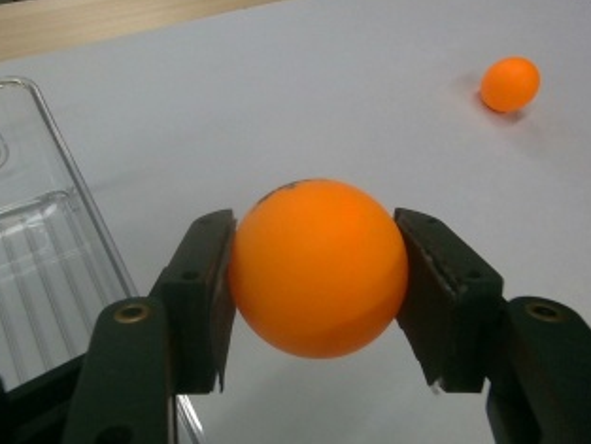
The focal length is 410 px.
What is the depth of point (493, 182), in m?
0.279
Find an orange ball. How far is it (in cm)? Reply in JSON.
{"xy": [320, 254], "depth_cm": 6.6}
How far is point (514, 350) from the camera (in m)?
0.062
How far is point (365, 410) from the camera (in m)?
0.185
